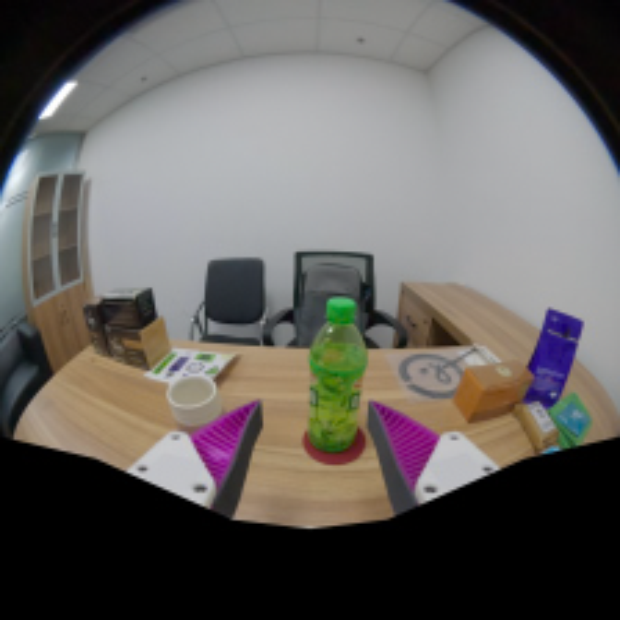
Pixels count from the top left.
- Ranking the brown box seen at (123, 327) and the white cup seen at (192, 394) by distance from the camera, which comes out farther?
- The brown box.
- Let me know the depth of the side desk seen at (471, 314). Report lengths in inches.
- Around 31.2 inches.
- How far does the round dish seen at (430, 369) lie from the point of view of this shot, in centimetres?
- Around 46.3 centimetres.
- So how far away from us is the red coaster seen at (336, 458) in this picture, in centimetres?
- Around 27.2 centimetres.
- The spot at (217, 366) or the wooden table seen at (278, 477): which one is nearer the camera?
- The wooden table seen at (278, 477).
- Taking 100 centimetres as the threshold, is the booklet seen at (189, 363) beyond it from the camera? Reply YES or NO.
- NO.
